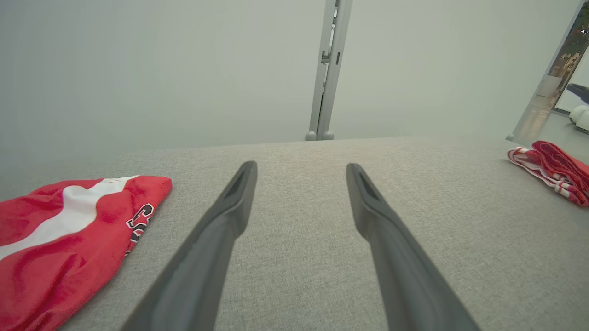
<question>Need the farther of point (399,194) and point (252,170) from the camera.</question>
<answer>Point (399,194).</answer>
<question>Depth ordering question: point (48,101) in front of point (507,118) relative to the camera?</question>
<answer>Yep.</answer>
<question>How much distance lies between point (339,116) and point (252,170), point to point? Roughly is fine.</question>
<answer>Approx. 725 mm.</answer>
<question>Depth check: which is nearer the camera, point (137,178) or point (339,116)?</question>
<answer>Point (137,178).</answer>
<question>Give me the depth of point (366,199). Roughly is fine.</question>
<answer>Approx. 82 mm.</answer>
<question>Point (48,101) from point (137,178), distance? Roughly is fine.</question>
<answer>Approx. 550 mm.</answer>
<question>I'm wondering how far point (399,194) is from point (366,199). Roughly is fine.</question>
<answer>Approx. 228 mm.</answer>
